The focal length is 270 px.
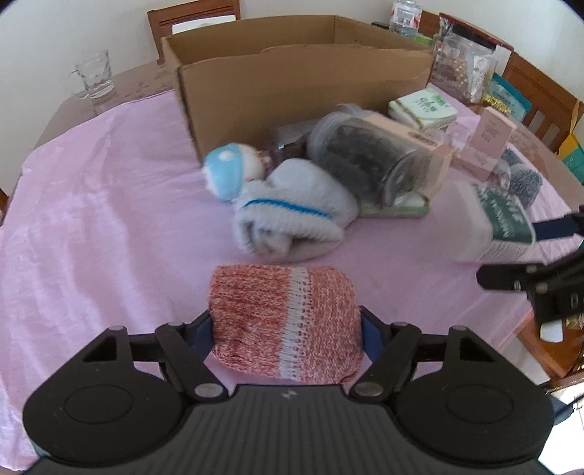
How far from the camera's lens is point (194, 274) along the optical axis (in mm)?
183

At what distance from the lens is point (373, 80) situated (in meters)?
0.233

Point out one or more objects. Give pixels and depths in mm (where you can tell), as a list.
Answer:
- red-and-white knitted roll (285, 322): 123 mm
- white-and-blue sock roll (292, 212): 165 mm
- dark-filled jar (369, 160): 165 mm
- glass mug (95, 73)
- pink cloth (91, 219): 210 mm
- small doll (233, 171): 193 mm

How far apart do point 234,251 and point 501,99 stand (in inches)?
33.57

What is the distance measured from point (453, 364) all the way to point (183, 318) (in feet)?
0.507

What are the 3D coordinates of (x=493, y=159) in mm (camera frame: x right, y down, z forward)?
(218, -93, 219)

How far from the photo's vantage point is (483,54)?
0.303 meters

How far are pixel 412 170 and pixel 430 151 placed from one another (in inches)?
0.92

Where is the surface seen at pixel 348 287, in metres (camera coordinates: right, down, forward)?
(0.030, 0.021, 0.136)

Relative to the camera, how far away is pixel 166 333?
0.289 ft

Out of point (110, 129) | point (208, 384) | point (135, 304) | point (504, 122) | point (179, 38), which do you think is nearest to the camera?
point (208, 384)

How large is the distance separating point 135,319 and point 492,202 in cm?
28.0

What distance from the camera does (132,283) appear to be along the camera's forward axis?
0.575 feet

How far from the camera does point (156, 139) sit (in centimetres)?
27.9

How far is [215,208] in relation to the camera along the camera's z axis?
21.8 centimetres

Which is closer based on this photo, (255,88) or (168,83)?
(255,88)

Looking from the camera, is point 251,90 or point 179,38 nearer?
point 251,90

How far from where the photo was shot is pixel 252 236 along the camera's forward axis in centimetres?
16.8
